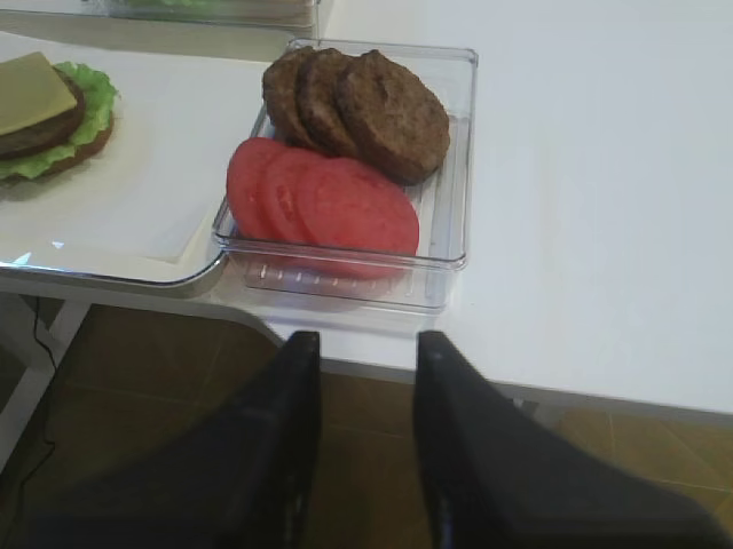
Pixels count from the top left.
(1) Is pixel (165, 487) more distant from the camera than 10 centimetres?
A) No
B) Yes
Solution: A
